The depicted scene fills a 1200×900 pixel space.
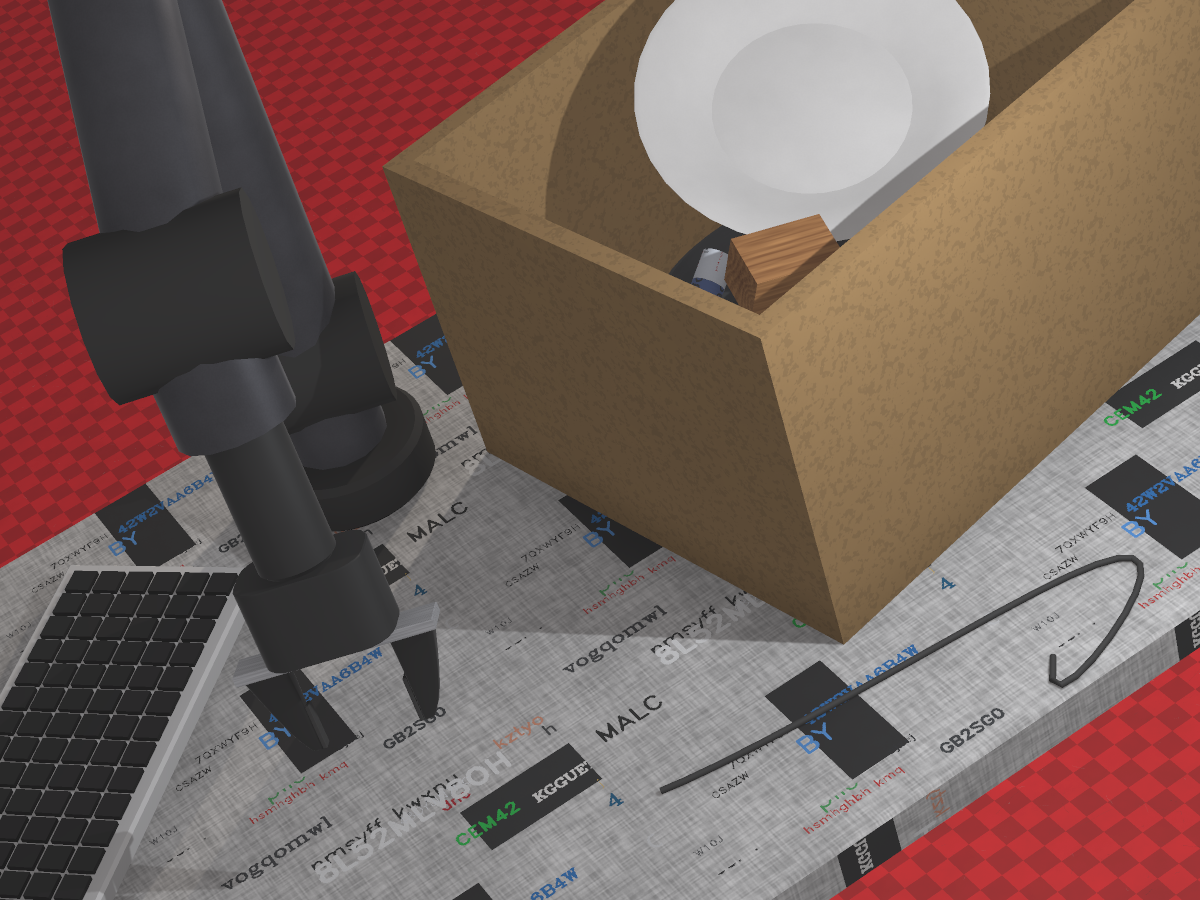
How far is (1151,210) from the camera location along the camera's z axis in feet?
5.087

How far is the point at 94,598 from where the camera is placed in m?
1.654

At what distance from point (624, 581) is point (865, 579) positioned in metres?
0.156

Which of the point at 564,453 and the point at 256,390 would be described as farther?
the point at 564,453

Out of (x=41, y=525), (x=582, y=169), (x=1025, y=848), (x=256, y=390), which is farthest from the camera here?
(x=41, y=525)

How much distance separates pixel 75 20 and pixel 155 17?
38 millimetres

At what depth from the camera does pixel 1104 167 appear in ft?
4.935

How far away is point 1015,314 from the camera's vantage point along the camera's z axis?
1496mm

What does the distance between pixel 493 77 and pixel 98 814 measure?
2328 mm

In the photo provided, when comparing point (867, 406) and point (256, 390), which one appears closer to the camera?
point (256, 390)

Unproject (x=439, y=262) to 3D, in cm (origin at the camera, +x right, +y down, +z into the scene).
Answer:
(-9.2, -10.7, 157.4)

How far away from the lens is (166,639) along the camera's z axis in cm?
161.2

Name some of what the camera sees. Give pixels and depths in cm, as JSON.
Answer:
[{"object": "block", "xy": [776, 260], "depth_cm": 145.2}]

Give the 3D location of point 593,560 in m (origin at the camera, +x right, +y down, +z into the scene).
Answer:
(-0.004, 0.064, 1.596)

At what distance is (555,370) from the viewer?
1550mm

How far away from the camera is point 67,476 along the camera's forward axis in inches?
130.20

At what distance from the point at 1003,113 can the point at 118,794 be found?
0.607 m

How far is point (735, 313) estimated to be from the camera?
1375mm
